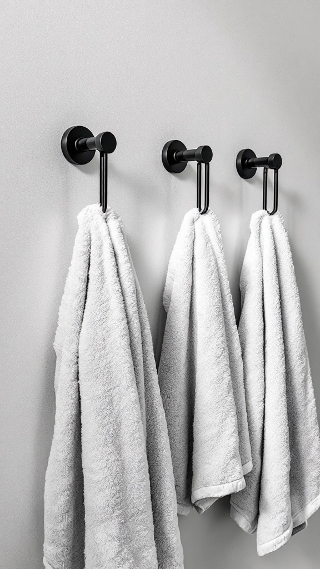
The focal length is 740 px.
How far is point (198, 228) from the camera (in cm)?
108.4
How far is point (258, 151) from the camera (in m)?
1.258
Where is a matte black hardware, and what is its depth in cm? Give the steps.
Pixel: (86, 150)
Endpoints: (74, 126), (105, 210)
Size in the image = √((105 - 74)² + (210 - 126)²) = 90 px
Real size ≈ 11.6 cm
Depth = focal length × real size / size in the image = 740 × 11.6 / 90 = 95.4 cm
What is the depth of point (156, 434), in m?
0.976
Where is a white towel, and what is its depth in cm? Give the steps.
Pixel: (202, 370)
Endpoints: (195, 209), (209, 504)
Size in the image = √((209 - 195)² + (504 - 209)²) = 295 px
Real size ≈ 42.5 cm
Depth = focal length × real size / size in the image = 740 × 42.5 / 295 = 106.6 cm
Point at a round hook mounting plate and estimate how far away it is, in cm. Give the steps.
Pixel: (71, 145)
Endpoints: (73, 126), (78, 163)
Size in the image = √((78 - 73)² + (163 - 126)²) = 37 px
Real size ≈ 4.9 cm
Depth = focal length × real size / size in the image = 740 × 4.9 / 37 = 98.0 cm
